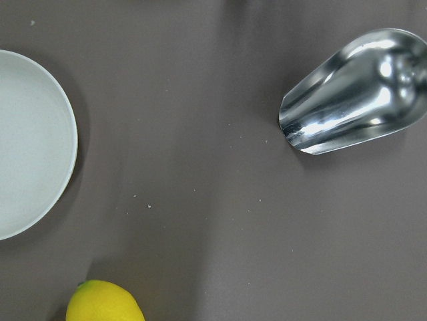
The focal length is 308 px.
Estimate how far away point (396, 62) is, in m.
0.30
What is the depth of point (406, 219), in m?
0.32
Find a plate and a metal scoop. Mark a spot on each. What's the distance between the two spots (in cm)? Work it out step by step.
Plate: pixel (27, 174), depth: about 33.5 cm
Metal scoop: pixel (354, 90), depth: about 30.5 cm
Offset across the image: about 35.2 cm
Depth offset = 33.5 - 30.5 = 3.0 cm
Straight-line distance = sqrt(offset across the image^2 + depth offset^2) = sqrt(35.2^2 + 3.0^2) = 35.3 cm
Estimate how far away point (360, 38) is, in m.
0.30
